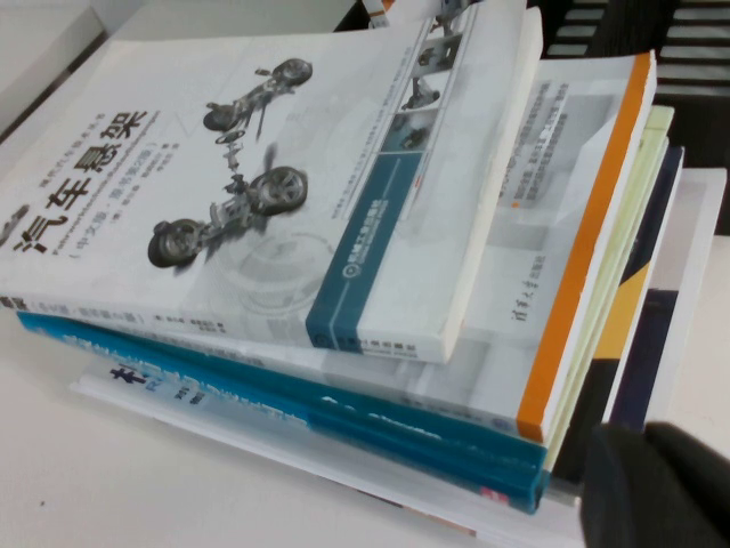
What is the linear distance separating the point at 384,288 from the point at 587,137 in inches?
4.58

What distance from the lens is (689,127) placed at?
344 millimetres

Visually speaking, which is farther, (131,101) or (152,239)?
(131,101)

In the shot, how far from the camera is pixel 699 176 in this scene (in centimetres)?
36.0

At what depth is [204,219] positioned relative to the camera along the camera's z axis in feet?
1.005

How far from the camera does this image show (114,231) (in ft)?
1.047

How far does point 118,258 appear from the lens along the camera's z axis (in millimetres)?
307

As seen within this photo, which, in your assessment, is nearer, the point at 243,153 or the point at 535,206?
the point at 535,206

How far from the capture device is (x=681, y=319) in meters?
0.314

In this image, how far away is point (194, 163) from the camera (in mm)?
336

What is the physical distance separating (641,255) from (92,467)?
0.956ft

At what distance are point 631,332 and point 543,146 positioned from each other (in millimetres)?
86

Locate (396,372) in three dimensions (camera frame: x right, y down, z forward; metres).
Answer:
(0.012, 0.030, 0.246)

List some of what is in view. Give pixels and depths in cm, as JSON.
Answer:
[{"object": "orange-edged book", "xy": [582, 251], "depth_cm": 25.9}, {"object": "white suspension-drawing book", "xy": [264, 172], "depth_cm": 31.7}]

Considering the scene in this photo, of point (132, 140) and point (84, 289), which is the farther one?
point (132, 140)

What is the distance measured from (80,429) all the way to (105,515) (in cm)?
5.9

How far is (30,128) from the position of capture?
0.656 m

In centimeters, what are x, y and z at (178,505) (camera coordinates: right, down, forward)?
(-9.0, 10.6, 34.3)
